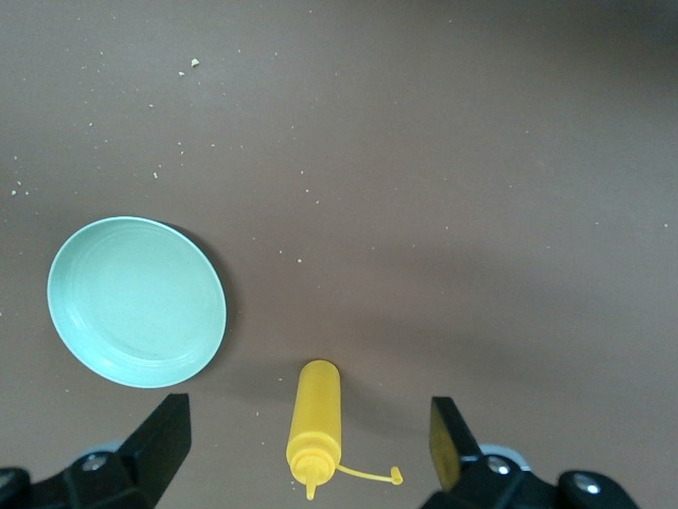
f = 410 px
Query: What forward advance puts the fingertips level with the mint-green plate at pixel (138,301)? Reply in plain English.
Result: The forward offset of the mint-green plate at pixel (138,301) from the gripper's fingertips along the gripper's pointing direction is 0.305 meters.
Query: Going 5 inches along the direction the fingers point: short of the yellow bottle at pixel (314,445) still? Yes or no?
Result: yes
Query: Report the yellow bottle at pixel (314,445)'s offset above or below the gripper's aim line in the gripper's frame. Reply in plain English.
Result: In the end effector's frame, the vertical correction needed to align with the yellow bottle at pixel (314,445) is 0.122 meters down.
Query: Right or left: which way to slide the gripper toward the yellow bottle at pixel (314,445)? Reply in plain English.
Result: Aligning the TCP with the yellow bottle at pixel (314,445) requires a shift to the left.
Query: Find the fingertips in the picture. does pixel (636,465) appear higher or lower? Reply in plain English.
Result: Pixel (636,465) is lower in the picture.
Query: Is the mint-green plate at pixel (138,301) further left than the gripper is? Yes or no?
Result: yes
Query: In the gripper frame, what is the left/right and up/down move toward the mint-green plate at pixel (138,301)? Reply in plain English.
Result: Aligning the claw with the mint-green plate at pixel (138,301) in the end effector's frame takes 0.220 meters to the left and 0.027 meters down.
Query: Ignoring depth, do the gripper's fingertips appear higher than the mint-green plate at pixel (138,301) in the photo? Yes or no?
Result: No.
